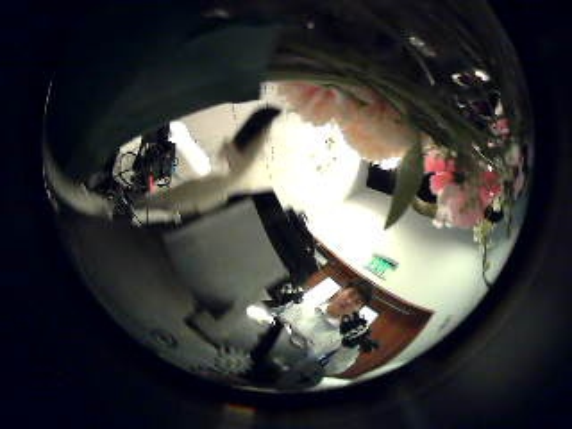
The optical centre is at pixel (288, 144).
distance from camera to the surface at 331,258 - 107.6 cm.
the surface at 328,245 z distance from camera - 119.3 cm.
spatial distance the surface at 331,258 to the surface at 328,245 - 14.4 cm.
